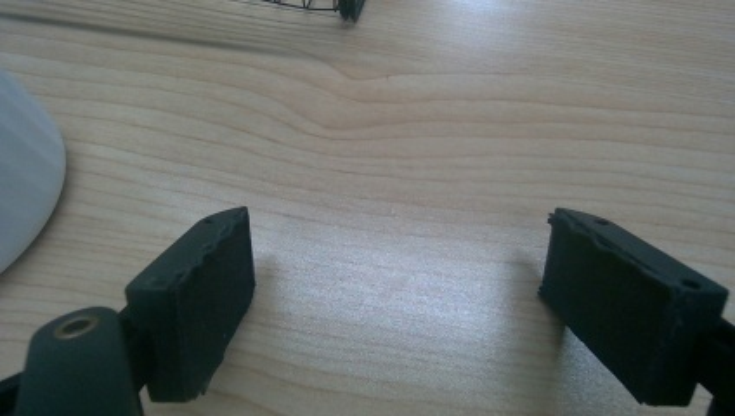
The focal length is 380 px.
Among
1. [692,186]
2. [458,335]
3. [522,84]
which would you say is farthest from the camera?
[522,84]

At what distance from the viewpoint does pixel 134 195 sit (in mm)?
117

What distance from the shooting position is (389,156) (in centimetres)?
12.5

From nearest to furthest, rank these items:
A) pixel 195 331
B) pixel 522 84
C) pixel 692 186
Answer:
pixel 195 331 → pixel 692 186 → pixel 522 84

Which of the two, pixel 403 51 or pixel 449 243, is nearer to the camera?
pixel 449 243

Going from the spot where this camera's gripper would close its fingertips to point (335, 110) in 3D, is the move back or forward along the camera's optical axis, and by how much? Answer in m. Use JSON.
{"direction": "forward", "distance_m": 0.022}

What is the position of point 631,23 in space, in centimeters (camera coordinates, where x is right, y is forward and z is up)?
(11.1, 15.7, 7.7)

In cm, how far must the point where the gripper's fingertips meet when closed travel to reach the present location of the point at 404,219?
0.4

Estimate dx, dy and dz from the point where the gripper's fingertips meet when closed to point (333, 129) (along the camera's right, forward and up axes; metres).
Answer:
(-0.020, 0.018, 0.034)

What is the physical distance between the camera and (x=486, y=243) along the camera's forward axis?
110 millimetres

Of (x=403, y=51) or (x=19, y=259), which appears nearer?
(x=19, y=259)

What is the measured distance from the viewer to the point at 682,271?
0.061m

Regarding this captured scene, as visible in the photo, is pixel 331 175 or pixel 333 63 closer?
pixel 331 175

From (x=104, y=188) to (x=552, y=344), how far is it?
5.46 inches

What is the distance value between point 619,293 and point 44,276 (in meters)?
0.140

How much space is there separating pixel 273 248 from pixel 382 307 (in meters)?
0.035

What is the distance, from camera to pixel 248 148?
12.6 cm

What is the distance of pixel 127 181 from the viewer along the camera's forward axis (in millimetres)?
120

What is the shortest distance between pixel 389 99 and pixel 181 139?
7.4 cm

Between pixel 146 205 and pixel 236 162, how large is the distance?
0.030 metres

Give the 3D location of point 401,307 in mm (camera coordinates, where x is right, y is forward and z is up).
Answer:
(9, 101, -27)

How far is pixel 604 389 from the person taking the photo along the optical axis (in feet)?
0.300

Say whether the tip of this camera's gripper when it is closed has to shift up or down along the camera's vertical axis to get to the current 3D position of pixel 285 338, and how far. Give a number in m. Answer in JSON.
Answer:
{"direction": "down", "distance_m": 0.027}

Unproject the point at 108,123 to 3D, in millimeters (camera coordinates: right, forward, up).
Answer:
(-91, 131, 29)

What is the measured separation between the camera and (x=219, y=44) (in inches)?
5.95

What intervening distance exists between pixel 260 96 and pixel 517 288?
108 mm

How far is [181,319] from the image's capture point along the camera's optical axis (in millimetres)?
61
